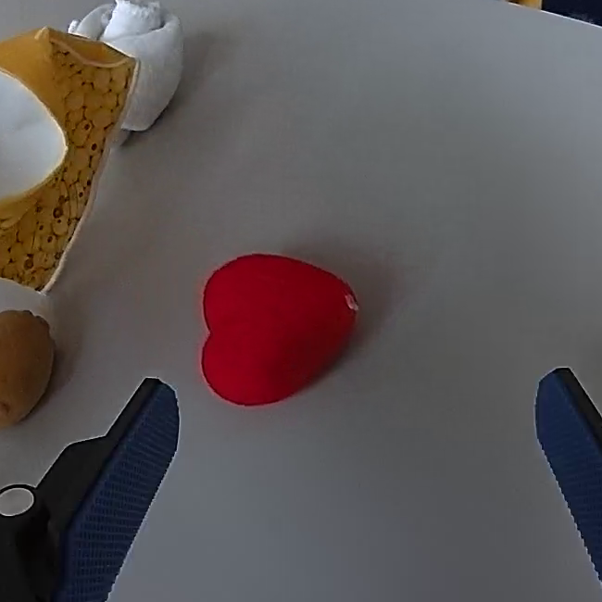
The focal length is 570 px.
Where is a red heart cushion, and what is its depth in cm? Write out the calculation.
Position in the image: (275, 327)
Edge pixels: (205, 328), (354, 332)
Apparent size = √((354 - 205)² + (332 - 328)²) = 149 px
True size ≈ 4.3 cm
Depth = focal length · true size / apparent size = 570 · 4.3 / 149 = 16.4 cm
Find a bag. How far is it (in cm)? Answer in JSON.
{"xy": [28, 160], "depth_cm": 15.2}
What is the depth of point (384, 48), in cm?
27.3
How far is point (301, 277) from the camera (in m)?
0.165
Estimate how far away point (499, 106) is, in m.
0.229
